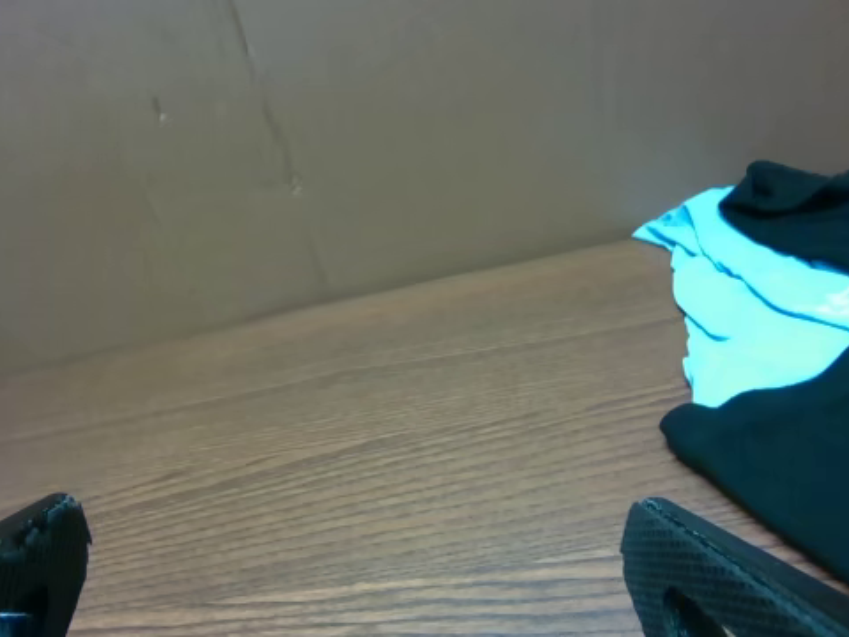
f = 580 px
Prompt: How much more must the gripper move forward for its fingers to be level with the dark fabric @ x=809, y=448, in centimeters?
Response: 16.6

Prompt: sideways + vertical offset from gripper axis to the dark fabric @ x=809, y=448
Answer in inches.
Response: 9.1 right, 4.4 down

